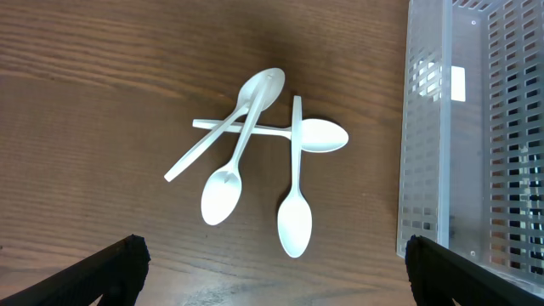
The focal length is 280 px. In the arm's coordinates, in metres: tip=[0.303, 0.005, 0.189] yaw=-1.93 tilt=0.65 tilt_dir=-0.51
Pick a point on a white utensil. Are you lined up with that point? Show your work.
White utensil: at (253, 86)
Going straight down, the gripper lands at: (249, 220)
Error right in the image ≈ 0.000 m
Error up in the image ≈ 0.143 m
Image right, in the arm's axes = (cos(yaw), sin(yaw)) = (cos(-1.93), sin(-1.93)) = (-0.352, -0.936)
Image up, in the arm's axes = (-sin(yaw), cos(yaw)) = (0.936, -0.352)
Move = error right * image right + error up * image up = 0.000 * (-0.352, -0.936) + 0.143 * (0.936, -0.352) = (0.134, -0.050) m
Goal = tip + move = (0.303, 0.005) + (0.134, -0.050) = (0.437, -0.045) m
Length of the move = sqrt(0.134^2 + (-0.050)^2) = 0.143 m
Lined up (within 0.02 m)? 0.143 >= 0.02, so no
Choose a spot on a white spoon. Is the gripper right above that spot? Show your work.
White spoon: at (293, 212)
Going straight down, the gripper lands at: (249, 220)
Error right in the image ≈ 0.044 m
Error up in the image ≈ 0.008 m
Image right, in the arm's axes = (cos(yaw), sin(yaw)) = (cos(-1.93), sin(-1.93)) = (-0.352, -0.936)
Image up, in the arm's axes = (-sin(yaw), cos(yaw)) = (0.936, -0.352)
Move = error right * image right + error up * image up = 0.044 * (-0.352, -0.936) + 0.008 * (0.936, -0.352) = (-0.008, -0.044) m
Goal = tip + move = (0.303, 0.005) + (-0.008, -0.044) = (0.295, -0.039) m
Length of the move = sqrt((-0.008)^2 + (-0.044)^2) = 0.045 m
Lined up (within 0.02 m)? 0.045 >= 0.02, so no
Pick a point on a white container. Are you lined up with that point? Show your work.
White container: at (471, 195)
Going straight down, the gripper lands at: (249, 220)
Error right in the image ≈ 0.255 m
Error up in the image ≈ 0.029 m
Image right, in the arm's axes = (cos(yaw), sin(yaw)) = (cos(-1.93), sin(-1.93)) = (-0.352, -0.936)
Image up, in the arm's axes = (-sin(yaw), cos(yaw)) = (0.936, -0.352)
Move = error right * image right + error up * image up = 0.255 * (-0.352, -0.936) + 0.029 * (0.936, -0.352) = (-0.063, -0.249) m
Goal = tip + move = (0.303, 0.005) + (-0.063, -0.249) = (0.240, -0.244) m
Length of the move = sqrt((-0.063)^2 + (-0.249)^2) = 0.257 m
Lined up (within 0.02 m)? 0.257 >= 0.02, so no
